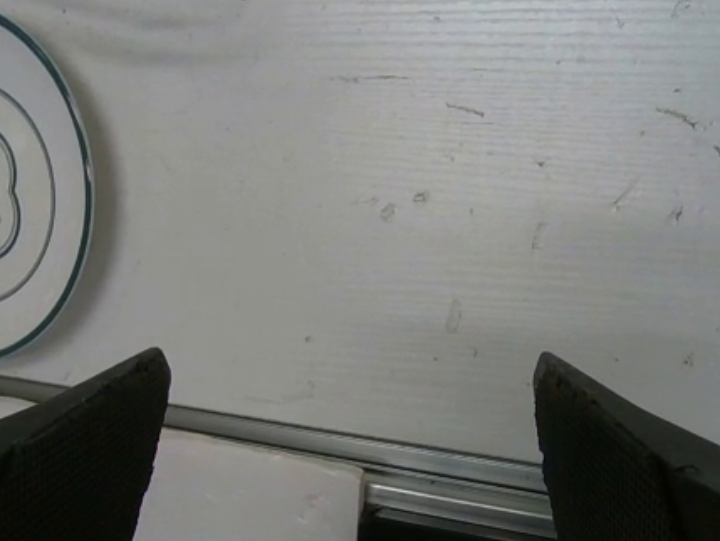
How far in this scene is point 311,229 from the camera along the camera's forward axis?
0.292 m

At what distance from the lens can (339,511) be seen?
11.57 inches

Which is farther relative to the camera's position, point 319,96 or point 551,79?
point 319,96

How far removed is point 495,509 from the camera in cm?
27.6

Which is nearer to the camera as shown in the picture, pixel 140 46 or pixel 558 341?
pixel 558 341

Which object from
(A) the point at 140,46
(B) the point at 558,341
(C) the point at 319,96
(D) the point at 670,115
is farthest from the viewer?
(A) the point at 140,46

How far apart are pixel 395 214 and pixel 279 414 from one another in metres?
0.108

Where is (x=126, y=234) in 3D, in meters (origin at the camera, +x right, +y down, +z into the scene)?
(-0.114, -0.017, 0.323)

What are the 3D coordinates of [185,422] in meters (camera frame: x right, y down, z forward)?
(-0.086, 0.075, 0.323)

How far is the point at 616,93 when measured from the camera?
0.809 ft

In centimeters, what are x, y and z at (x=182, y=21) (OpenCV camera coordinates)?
(-8.1, -11.3, 30.3)

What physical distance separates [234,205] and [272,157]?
0.029 m

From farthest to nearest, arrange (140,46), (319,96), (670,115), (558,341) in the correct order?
1. (140,46)
2. (319,96)
3. (558,341)
4. (670,115)

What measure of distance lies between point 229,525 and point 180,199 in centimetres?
15.7

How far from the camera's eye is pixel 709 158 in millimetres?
238

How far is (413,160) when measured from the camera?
27.4 centimetres

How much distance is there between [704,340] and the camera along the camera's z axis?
244mm

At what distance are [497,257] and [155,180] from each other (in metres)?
0.165

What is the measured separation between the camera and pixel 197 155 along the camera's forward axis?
30.7 cm

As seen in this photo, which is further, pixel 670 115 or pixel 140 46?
pixel 140 46

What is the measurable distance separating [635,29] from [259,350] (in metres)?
0.205

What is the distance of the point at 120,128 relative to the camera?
0.319 metres

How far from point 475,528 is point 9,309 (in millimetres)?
256
